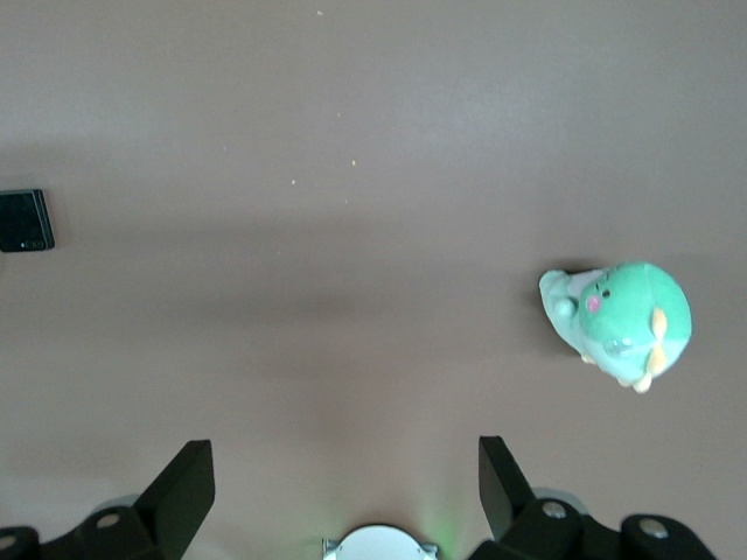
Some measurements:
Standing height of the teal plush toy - 179 mm
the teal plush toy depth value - 438 mm
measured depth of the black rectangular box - 609 mm
